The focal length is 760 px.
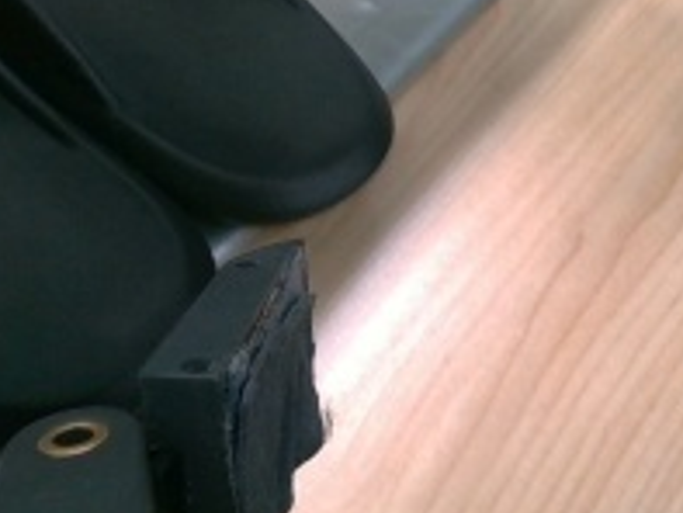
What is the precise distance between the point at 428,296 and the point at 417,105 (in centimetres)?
8.8

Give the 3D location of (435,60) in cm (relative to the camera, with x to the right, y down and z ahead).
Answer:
(4.0, -8.3, 31.9)

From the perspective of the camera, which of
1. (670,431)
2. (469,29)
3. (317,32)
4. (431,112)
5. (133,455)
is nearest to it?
(133,455)

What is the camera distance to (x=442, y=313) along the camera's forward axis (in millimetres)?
256

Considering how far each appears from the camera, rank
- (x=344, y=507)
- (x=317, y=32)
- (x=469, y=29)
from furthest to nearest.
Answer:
1. (x=469, y=29)
2. (x=317, y=32)
3. (x=344, y=507)

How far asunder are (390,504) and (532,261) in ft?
0.339

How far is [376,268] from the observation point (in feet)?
0.862

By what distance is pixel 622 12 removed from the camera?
35.0cm

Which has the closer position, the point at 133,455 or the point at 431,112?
the point at 133,455

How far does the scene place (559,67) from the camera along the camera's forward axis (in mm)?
325

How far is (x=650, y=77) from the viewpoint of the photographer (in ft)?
1.077

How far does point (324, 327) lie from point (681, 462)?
126 millimetres

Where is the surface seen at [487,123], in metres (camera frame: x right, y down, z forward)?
(0.060, -0.054, 0.304)

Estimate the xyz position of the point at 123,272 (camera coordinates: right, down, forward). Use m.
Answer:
(-0.058, 0.004, 0.212)

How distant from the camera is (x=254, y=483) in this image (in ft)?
0.265

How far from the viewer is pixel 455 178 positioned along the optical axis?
287 mm

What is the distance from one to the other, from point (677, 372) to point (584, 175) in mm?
88

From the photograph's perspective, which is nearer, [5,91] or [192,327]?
[192,327]

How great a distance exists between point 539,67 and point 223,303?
0.883ft

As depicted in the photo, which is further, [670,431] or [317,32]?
[317,32]

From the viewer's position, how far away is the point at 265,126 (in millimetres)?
243

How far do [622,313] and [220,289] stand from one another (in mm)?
206

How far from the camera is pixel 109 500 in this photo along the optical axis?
6.4cm
